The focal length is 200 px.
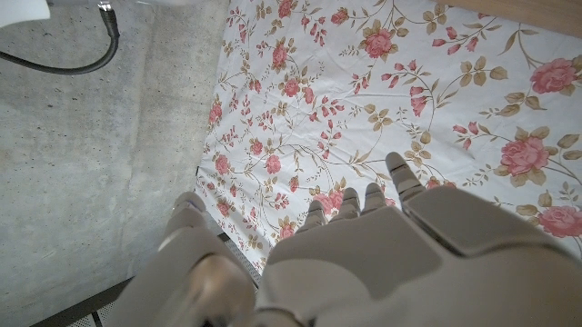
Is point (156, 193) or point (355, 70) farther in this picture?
point (156, 193)

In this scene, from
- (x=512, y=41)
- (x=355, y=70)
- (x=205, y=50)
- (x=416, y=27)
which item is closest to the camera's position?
(x=512, y=41)

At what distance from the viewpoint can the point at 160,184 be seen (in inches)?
39.58

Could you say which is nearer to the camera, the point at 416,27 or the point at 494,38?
the point at 494,38

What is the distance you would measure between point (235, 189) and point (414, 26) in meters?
0.686

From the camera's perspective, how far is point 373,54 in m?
0.471

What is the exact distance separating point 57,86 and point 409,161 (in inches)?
37.26

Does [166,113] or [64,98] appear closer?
[64,98]

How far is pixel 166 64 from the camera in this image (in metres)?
0.748

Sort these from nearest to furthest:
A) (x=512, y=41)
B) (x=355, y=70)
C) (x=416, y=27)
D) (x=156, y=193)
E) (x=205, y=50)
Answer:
(x=512, y=41)
(x=416, y=27)
(x=355, y=70)
(x=205, y=50)
(x=156, y=193)

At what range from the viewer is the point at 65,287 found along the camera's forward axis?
2.988 ft

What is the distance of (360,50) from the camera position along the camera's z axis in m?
0.486

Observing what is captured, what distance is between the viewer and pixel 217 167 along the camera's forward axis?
85.2 centimetres

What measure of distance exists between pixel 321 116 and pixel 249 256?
544 millimetres

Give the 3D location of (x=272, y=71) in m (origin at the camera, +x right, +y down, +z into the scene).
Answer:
(-0.045, -0.285, 0.644)

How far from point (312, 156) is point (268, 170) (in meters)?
0.174

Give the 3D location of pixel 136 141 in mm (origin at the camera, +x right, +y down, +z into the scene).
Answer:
(-602, -100, 813)

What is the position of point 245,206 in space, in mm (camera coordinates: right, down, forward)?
(-152, 132, 759)

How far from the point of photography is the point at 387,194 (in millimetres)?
474

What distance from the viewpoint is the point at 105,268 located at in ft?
3.357

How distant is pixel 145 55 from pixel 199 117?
0.320m

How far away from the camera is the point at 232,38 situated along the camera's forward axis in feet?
2.388

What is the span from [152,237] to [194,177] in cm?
39.9
